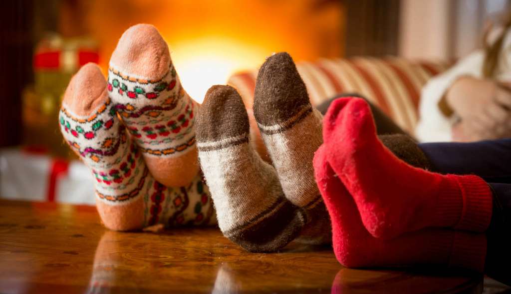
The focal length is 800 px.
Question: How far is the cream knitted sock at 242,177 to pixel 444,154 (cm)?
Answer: about 29.6 centimeters

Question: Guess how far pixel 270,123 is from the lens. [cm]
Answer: about 100.5 centimeters

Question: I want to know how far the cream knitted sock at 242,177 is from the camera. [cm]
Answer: about 102.6 centimeters

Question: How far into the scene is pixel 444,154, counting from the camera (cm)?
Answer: about 112.0 centimeters

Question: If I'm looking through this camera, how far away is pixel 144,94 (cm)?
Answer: about 107.7 centimeters

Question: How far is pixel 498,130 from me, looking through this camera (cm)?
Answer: about 152.0 centimeters

